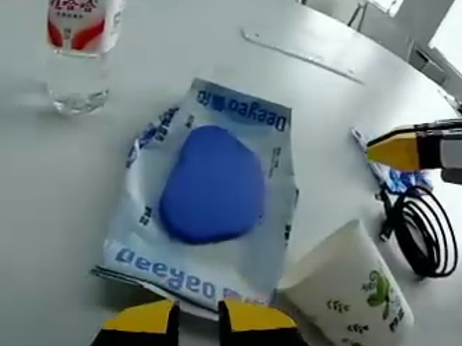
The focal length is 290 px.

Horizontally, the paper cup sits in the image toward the right.
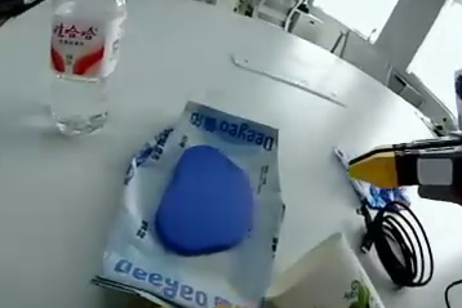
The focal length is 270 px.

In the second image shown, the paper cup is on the right.
